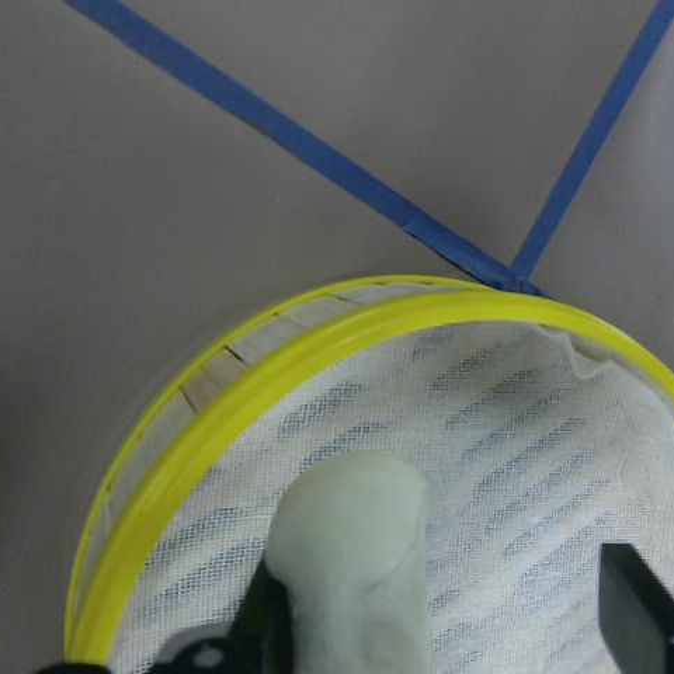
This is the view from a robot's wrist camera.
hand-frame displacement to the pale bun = Left 0.02 meters, then up 0.02 meters, then back 0.02 meters.
